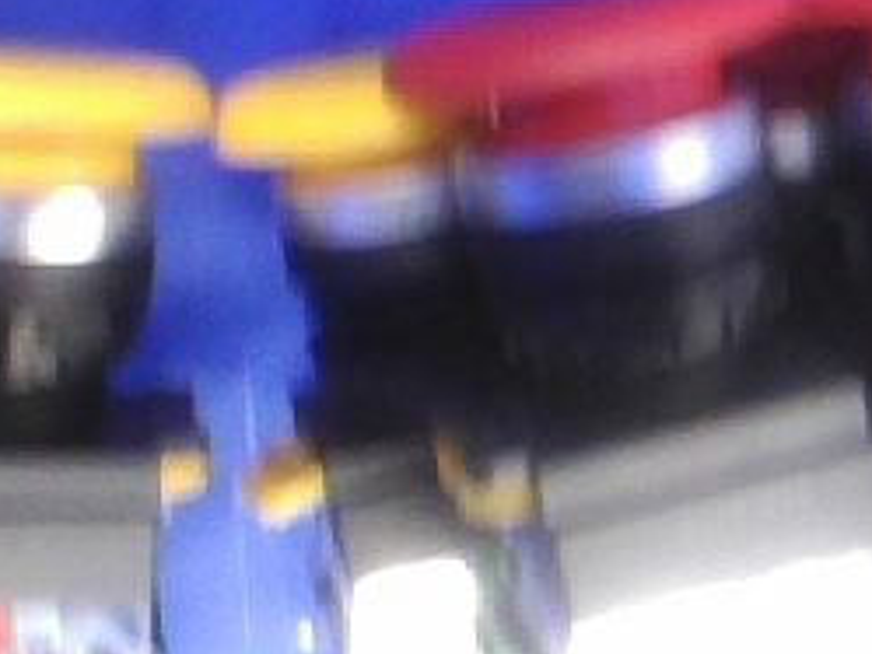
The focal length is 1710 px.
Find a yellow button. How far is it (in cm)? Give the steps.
Position in the image: (313, 113)
Edges: (334, 57), (334, 169)
Size in the image = 169 - 57 = 112 px
Real size ~ 1.1 cm
Distance from the camera = focal length * real size / size in the image = 1710 * 1.1 / 112 = 16.8 cm
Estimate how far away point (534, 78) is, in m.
0.15
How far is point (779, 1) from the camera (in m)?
0.15
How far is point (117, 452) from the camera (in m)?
0.17
